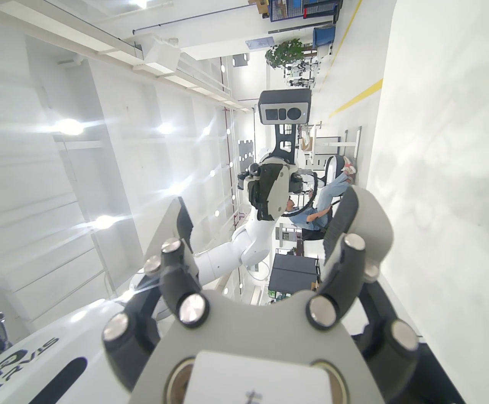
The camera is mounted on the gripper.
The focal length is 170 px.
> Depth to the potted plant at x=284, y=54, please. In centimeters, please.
I'd say 469 cm.
